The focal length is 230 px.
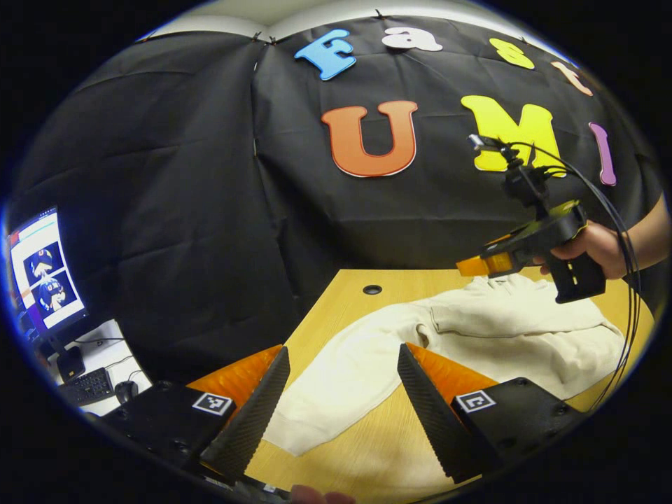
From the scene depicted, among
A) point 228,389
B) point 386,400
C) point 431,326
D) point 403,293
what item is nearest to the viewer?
point 228,389

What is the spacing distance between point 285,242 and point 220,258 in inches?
9.66

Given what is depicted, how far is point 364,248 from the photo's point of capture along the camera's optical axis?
72.9cm

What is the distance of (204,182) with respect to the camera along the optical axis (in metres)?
0.576

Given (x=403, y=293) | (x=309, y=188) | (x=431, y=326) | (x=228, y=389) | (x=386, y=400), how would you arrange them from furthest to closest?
(x=309, y=188) > (x=403, y=293) > (x=431, y=326) > (x=386, y=400) > (x=228, y=389)

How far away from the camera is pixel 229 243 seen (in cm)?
66.8

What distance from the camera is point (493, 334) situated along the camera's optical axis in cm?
30.5

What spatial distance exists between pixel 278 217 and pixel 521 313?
0.781 m

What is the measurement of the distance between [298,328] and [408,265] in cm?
42.6

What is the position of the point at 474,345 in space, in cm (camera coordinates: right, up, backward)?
(23.9, -18.3, -30.1)

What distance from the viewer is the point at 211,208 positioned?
0.610m

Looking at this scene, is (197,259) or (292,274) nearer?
(197,259)

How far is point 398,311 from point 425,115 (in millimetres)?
625

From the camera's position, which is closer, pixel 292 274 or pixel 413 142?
pixel 413 142

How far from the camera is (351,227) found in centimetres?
71.5

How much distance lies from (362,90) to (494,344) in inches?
33.38

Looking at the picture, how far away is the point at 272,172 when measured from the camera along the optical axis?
0.701 m

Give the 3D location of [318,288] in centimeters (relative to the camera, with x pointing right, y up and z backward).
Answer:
(-7.0, -15.8, -85.5)

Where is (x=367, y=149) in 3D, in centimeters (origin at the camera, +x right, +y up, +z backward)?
(9.4, 35.9, -61.8)

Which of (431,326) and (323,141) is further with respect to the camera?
(323,141)

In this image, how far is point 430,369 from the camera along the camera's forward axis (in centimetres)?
9.8

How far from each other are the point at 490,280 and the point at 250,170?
83.3cm

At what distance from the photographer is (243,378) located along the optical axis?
3.55 inches
